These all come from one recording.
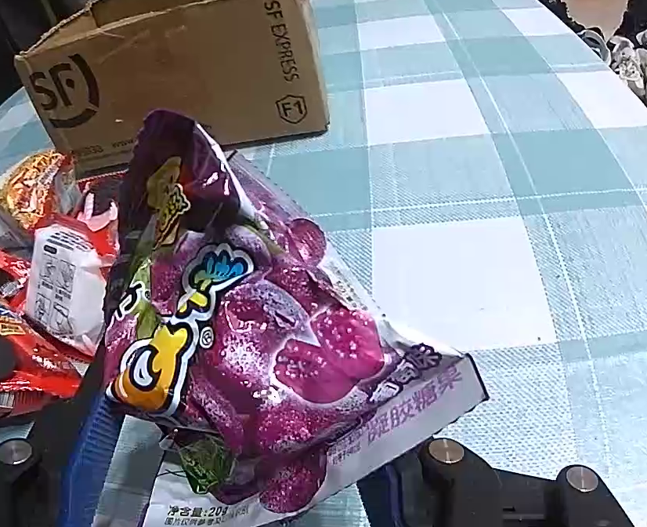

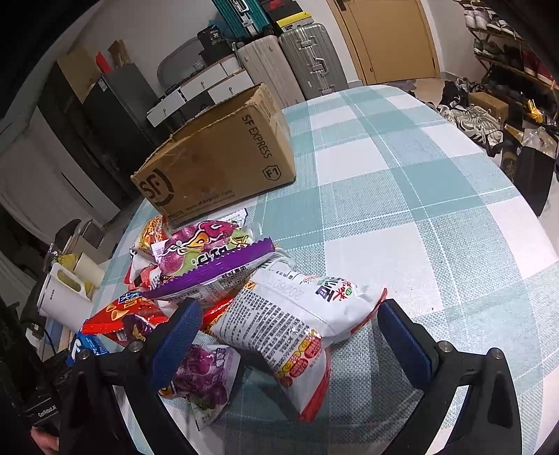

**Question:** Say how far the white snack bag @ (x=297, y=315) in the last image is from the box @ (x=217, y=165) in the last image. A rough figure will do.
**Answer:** roughly 188 mm

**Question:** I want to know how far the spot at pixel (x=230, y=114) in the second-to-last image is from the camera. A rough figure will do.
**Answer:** About 294 mm.

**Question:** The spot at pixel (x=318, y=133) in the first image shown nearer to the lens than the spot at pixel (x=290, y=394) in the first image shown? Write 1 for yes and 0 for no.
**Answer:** 0

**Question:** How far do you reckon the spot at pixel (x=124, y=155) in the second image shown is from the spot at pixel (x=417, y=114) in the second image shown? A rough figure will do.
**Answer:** I'd say 2540 mm.

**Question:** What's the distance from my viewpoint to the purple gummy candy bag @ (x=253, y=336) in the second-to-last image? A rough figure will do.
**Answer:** 87 mm.

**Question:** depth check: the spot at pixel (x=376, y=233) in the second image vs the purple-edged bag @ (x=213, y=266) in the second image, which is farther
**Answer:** I think the spot at pixel (x=376, y=233) in the second image.

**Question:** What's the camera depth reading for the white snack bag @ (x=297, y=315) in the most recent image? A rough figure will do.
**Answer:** The white snack bag @ (x=297, y=315) in the most recent image sits about 93 mm away.

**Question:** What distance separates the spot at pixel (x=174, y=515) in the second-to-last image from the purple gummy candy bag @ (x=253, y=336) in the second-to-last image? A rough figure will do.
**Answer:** That's roughly 59 mm.

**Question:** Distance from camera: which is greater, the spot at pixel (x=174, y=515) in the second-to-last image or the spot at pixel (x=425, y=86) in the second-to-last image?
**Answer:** The spot at pixel (x=425, y=86) in the second-to-last image is further.

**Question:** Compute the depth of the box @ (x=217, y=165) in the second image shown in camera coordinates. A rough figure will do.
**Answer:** It's about 215 mm away.

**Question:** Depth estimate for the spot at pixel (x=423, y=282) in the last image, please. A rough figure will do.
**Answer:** 123 mm.

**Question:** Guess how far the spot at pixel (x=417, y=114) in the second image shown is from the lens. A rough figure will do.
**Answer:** Estimated at 240 mm.

